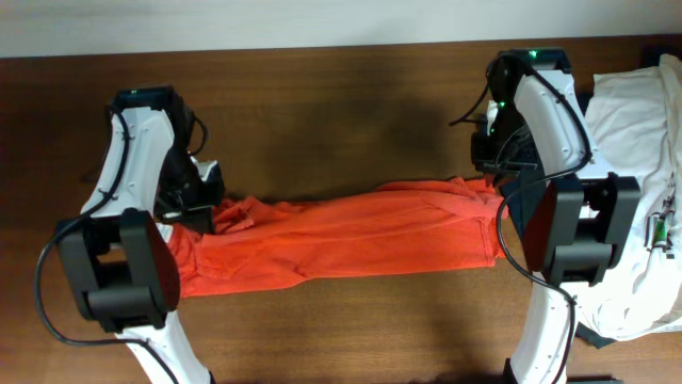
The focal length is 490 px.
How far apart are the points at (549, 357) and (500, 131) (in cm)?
33.2
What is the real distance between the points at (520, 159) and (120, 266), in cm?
60.4
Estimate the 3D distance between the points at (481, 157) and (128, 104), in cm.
53.0
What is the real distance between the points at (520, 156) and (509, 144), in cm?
4.7
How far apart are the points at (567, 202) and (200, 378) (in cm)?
51.9
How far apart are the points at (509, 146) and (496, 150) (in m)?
0.03
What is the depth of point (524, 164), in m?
0.78
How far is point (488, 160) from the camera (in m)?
0.79
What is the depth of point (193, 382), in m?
0.64
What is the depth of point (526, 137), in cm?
75.2
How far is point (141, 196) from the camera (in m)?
0.52
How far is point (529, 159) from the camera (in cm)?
78.7
